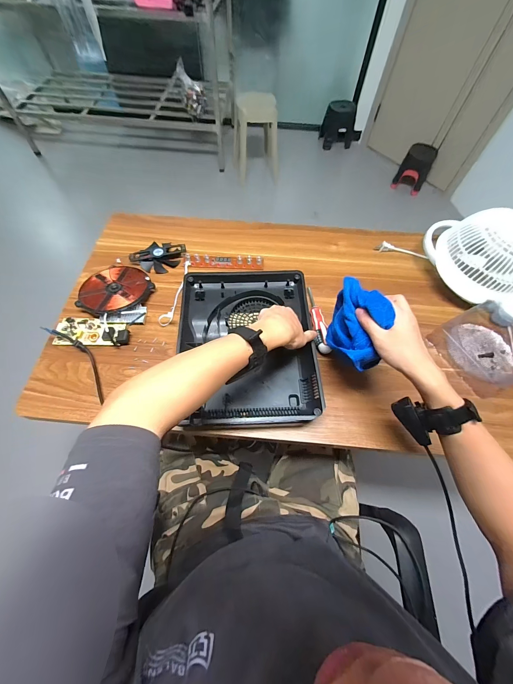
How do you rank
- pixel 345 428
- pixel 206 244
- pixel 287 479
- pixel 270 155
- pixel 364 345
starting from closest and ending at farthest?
pixel 364 345
pixel 345 428
pixel 287 479
pixel 206 244
pixel 270 155

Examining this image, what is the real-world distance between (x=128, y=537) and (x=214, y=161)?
2.622m

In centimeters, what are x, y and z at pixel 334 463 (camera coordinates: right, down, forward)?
(18.3, 28.7, 64.3)

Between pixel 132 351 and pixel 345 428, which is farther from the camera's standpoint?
pixel 132 351

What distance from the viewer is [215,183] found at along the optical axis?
2.335 m

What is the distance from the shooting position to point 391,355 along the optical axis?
39.9 centimetres

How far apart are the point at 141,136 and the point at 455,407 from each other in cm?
279.3

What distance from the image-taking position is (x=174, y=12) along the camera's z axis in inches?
61.25

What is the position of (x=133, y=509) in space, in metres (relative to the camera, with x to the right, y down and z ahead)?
(-0.097, 0.132, 0.210)

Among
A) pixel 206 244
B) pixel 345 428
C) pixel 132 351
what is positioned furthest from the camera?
pixel 206 244

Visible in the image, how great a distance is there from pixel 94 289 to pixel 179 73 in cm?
215.8

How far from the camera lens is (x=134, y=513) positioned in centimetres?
20.9

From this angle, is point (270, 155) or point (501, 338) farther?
point (270, 155)

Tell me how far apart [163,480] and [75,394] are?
0.275 metres

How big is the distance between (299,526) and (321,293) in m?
0.520

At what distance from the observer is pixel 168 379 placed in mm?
294

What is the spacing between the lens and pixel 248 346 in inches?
14.52

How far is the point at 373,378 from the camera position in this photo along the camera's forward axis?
55.8cm

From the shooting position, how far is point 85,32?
1607 millimetres

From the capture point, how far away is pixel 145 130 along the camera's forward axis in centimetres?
217.3

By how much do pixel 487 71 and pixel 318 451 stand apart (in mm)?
2738

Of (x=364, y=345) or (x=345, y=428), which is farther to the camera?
(x=345, y=428)

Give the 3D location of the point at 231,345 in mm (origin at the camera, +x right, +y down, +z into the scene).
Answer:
(-33, 5, 355)
